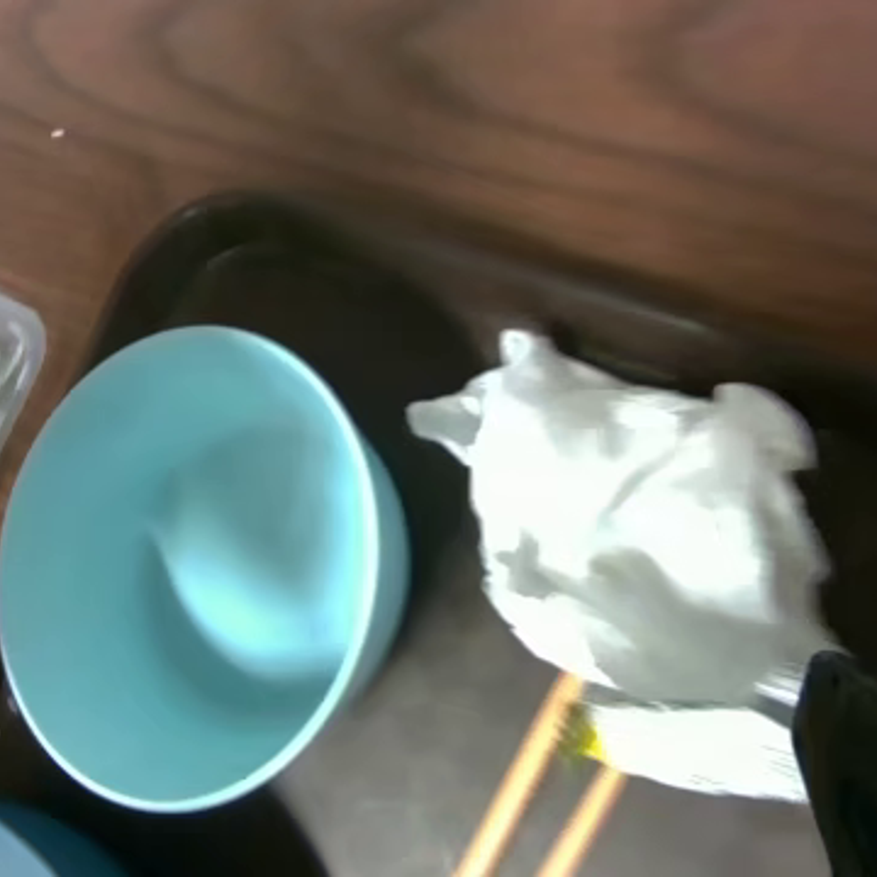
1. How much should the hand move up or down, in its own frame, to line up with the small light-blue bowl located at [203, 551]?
The gripper should go 6.6 cm down.
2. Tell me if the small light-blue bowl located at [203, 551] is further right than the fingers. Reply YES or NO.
NO
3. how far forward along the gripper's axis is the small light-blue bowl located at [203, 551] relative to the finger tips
It's 14.0 cm.
